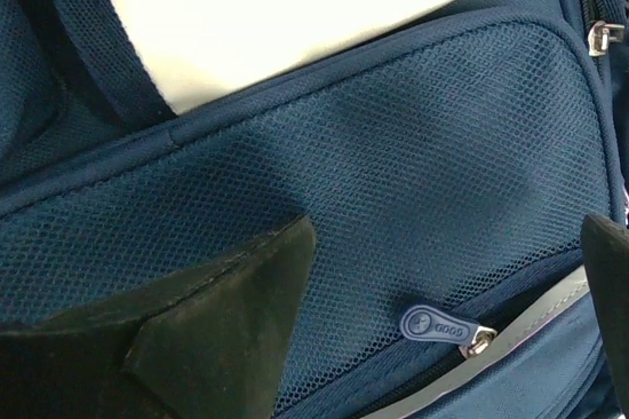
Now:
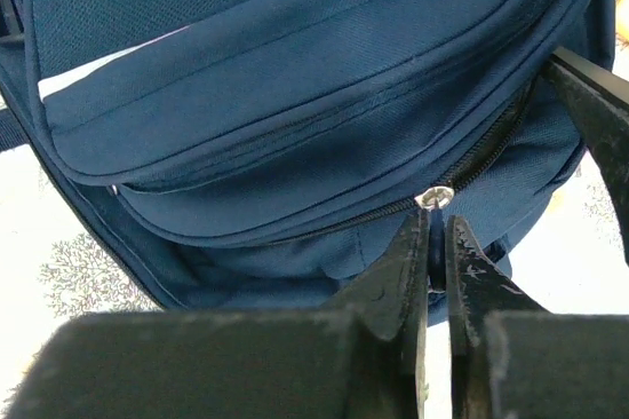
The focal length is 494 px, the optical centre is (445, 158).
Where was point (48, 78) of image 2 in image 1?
out of view
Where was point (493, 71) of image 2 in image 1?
out of view
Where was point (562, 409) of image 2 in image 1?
on the gripper
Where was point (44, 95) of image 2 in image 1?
out of view
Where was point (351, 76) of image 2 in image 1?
out of view
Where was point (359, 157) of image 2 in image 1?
out of view
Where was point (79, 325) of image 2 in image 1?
on the gripper
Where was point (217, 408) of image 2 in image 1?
on the gripper
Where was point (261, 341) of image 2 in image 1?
on the gripper
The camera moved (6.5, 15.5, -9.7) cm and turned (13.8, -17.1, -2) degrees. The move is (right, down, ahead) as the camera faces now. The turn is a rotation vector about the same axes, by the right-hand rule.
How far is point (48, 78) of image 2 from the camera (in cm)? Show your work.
Match in image 1: out of view, so can't triangulate
Depth ≈ 18.8 cm
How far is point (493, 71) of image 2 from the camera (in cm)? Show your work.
Match in image 1: out of view, so can't triangulate
Depth ≈ 18.1 cm
